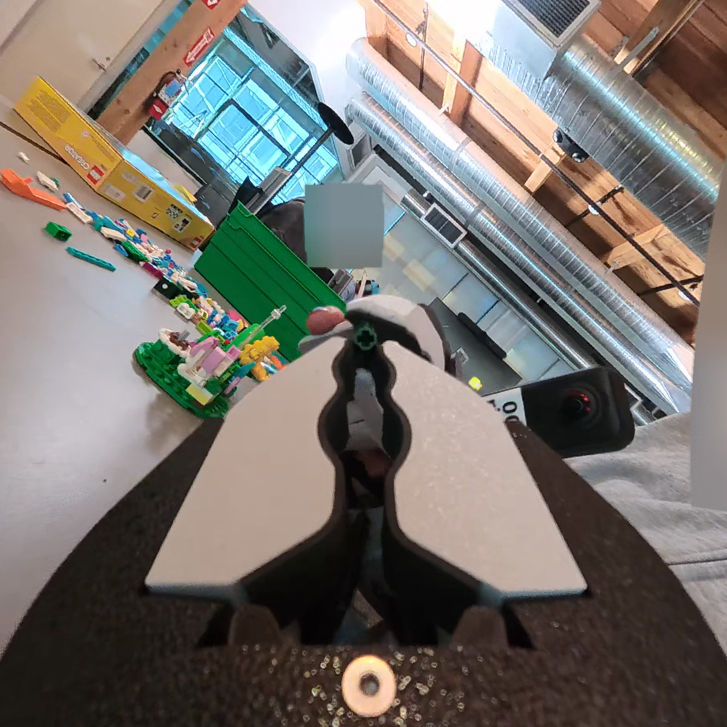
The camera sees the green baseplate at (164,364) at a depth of 30 centimeters.
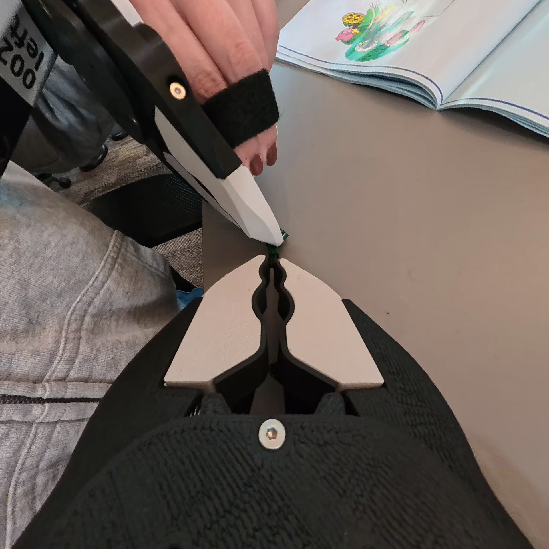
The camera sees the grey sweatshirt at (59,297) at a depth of 13 centimeters.
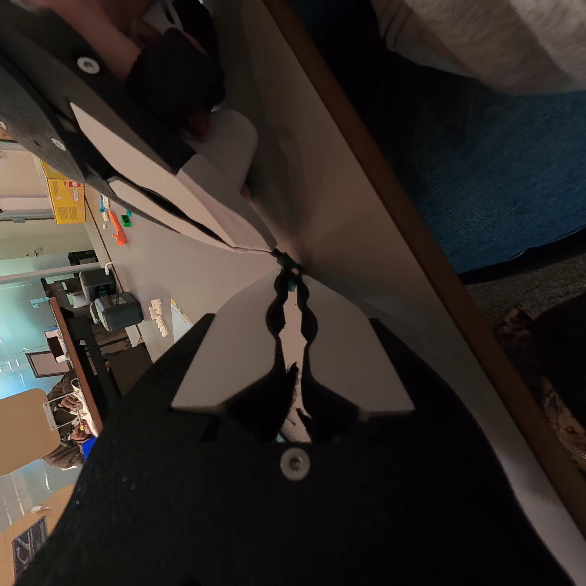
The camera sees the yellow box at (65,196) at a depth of 57 centimeters.
